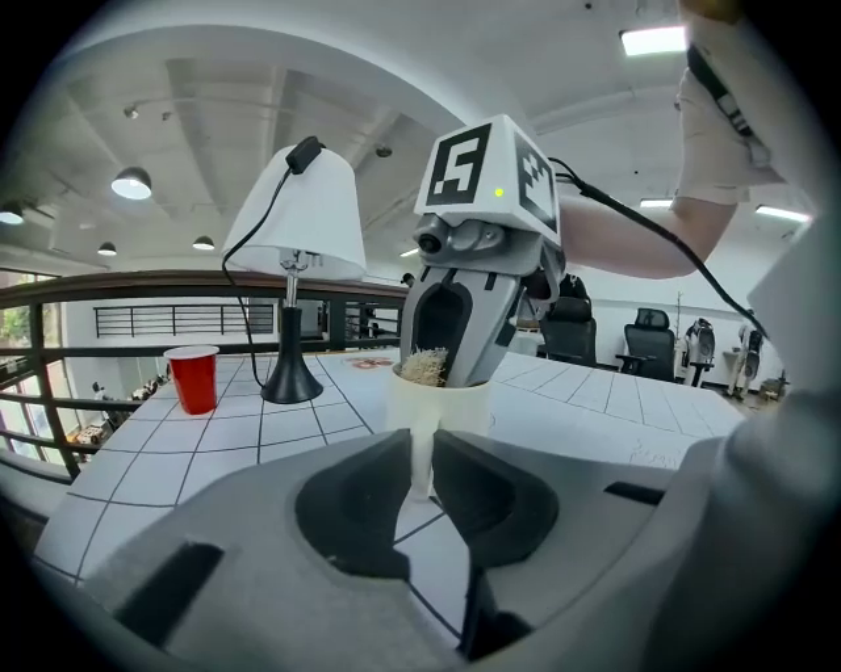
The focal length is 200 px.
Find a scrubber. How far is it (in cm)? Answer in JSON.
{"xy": [423, 366], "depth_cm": 13.0}
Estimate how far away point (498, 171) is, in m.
0.08
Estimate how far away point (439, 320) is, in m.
0.17
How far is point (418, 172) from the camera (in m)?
3.25
